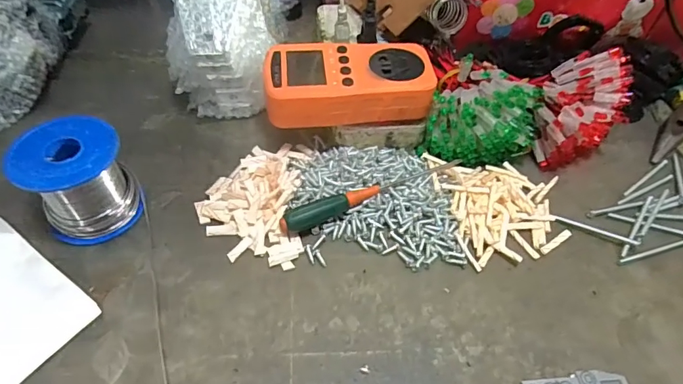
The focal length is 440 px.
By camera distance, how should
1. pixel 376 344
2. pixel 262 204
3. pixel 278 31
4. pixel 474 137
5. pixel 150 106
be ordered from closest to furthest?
pixel 376 344 → pixel 262 204 → pixel 474 137 → pixel 150 106 → pixel 278 31

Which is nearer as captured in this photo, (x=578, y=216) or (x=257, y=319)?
(x=257, y=319)

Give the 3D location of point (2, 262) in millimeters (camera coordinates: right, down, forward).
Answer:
(-217, 45, 282)

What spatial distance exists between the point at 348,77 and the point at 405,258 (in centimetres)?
13.7

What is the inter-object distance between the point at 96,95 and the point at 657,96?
0.530 meters

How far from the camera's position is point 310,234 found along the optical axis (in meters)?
0.313

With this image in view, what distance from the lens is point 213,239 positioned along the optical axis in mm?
308

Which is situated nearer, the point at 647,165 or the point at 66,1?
the point at 647,165

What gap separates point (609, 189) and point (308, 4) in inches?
14.38

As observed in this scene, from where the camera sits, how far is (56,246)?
0.971ft

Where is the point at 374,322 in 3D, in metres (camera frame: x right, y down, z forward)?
(0.021, 0.083, 0.279)

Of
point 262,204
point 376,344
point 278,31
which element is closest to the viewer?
point 376,344

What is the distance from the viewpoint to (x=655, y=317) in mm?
291

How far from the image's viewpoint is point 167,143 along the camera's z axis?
365 mm

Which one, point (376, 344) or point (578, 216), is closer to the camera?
point (376, 344)

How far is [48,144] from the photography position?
277mm

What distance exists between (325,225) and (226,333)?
9.8cm

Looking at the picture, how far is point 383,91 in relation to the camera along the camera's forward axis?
32.0cm

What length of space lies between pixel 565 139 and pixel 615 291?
12.0 cm

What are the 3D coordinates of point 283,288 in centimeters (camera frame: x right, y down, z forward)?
(-3.8, 6.3, 28.9)

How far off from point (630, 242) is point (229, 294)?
0.937ft

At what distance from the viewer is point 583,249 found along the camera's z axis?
1.049 ft

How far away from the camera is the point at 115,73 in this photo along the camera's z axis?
414 mm
